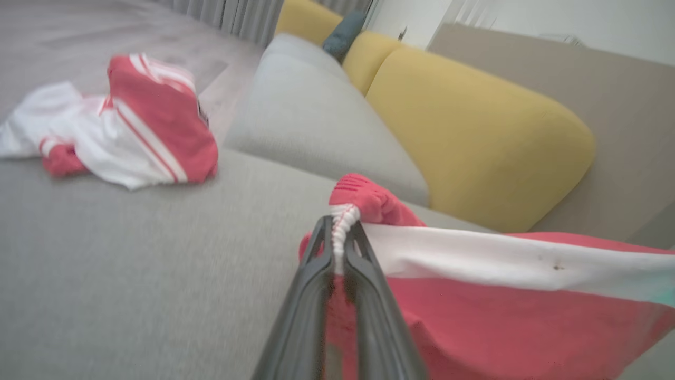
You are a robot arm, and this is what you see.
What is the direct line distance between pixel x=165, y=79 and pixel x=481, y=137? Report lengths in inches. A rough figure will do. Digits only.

28

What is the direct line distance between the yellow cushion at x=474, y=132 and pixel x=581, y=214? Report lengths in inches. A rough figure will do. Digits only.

14

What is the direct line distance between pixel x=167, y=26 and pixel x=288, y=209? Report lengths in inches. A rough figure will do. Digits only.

110

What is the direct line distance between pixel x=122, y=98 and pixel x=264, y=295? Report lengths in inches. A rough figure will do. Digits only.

9

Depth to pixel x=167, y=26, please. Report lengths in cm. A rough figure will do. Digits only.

217

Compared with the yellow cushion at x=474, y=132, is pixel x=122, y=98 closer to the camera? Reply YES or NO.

YES

